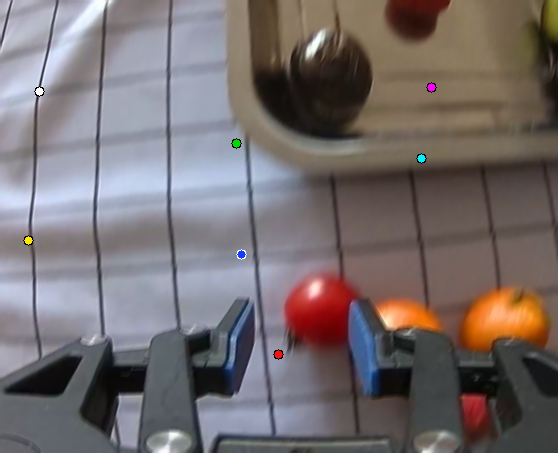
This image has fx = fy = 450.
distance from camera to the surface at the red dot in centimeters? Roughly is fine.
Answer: ~22 cm.
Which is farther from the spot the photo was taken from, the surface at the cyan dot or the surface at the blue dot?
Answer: The surface at the blue dot.
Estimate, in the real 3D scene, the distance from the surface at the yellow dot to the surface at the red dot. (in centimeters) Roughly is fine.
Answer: ~15 cm.
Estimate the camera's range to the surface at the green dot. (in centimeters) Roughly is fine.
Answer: ~23 cm.
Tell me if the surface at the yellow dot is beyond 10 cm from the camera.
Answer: Yes.
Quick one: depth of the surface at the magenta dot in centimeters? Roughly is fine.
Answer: ~23 cm.
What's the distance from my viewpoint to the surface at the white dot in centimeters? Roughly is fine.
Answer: ~24 cm.
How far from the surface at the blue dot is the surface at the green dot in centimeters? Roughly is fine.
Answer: ~6 cm.
